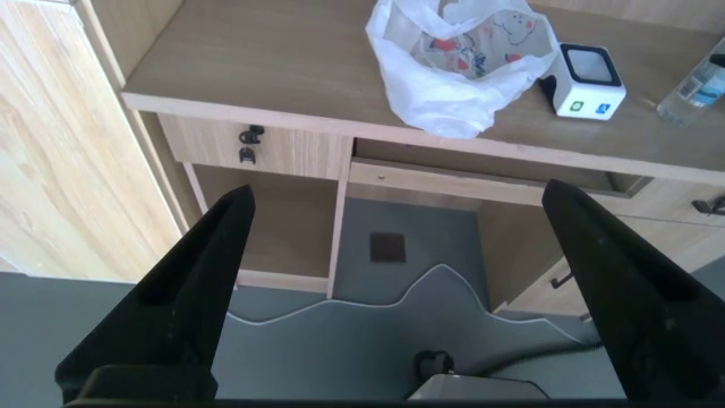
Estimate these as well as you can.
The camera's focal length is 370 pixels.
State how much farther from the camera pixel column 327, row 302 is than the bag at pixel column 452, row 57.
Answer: 44.8 centimeters.
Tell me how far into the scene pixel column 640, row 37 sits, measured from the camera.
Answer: 80.5 centimeters.
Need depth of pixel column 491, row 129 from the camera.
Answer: 56.4 centimeters.
